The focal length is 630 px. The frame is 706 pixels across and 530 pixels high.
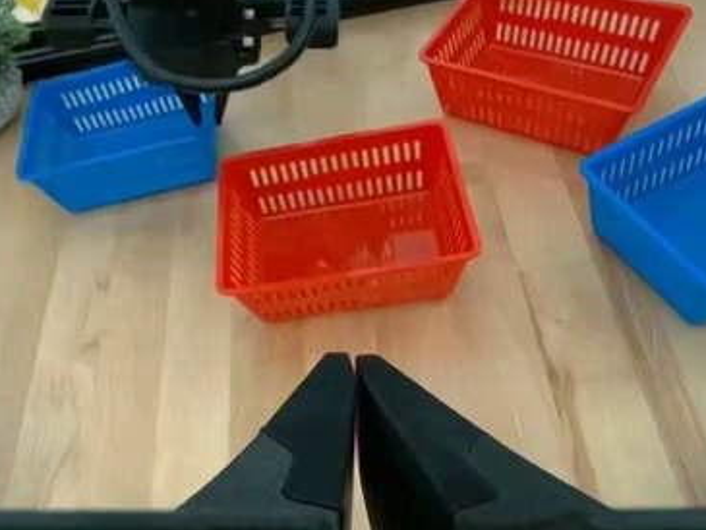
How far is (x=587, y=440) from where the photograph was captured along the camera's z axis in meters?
0.339

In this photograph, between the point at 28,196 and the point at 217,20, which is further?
the point at 28,196

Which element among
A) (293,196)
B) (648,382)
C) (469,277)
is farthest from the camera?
(293,196)

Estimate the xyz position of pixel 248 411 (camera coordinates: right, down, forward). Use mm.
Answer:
(-64, 88, 372)

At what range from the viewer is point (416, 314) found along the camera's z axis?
39.7 cm

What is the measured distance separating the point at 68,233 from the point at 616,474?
40.8 centimetres

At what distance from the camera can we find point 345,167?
430mm

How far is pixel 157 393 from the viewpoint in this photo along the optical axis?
1.264ft

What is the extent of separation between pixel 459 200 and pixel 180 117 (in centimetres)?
27.1

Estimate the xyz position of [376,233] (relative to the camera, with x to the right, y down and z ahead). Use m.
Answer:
(0.015, -0.022, 0.435)

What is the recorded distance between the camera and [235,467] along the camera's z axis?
6.7 centimetres

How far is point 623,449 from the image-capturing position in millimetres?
335

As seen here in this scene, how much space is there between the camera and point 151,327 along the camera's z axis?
1.363 feet

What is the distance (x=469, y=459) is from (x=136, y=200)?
1.515 feet

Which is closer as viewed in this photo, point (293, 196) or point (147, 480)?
point (147, 480)

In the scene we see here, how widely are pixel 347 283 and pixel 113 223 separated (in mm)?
219

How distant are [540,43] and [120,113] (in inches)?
13.69

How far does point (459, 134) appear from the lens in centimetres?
48.3

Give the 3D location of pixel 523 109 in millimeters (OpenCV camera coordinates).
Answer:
(116, -108, 448)

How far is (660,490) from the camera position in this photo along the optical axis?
1.053ft

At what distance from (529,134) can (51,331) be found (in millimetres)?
369

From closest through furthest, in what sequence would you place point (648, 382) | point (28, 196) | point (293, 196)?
point (648, 382) < point (293, 196) < point (28, 196)

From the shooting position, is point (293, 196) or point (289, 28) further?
point (293, 196)
